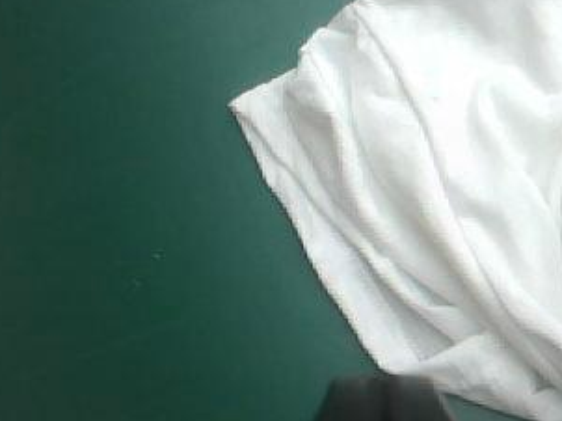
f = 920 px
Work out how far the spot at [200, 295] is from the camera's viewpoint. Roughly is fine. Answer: 0.38m
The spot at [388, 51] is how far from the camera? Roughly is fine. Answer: 0.39m
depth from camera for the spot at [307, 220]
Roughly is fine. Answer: 0.38m
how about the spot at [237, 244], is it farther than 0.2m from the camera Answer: Yes
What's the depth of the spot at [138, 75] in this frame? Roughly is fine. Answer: 0.41m
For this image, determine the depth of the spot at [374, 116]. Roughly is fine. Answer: 0.39m
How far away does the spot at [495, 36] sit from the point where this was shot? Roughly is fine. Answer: 0.40m
